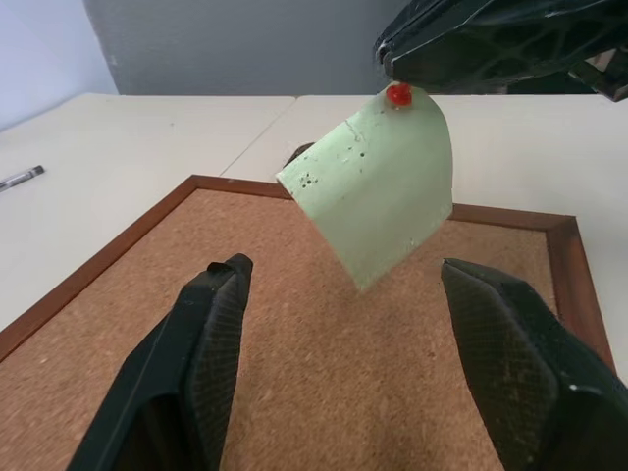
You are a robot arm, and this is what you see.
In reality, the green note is 5.2 centimetres wide.
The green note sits 12.0 centimetres from the camera.
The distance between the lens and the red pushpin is 11.4 centimetres.
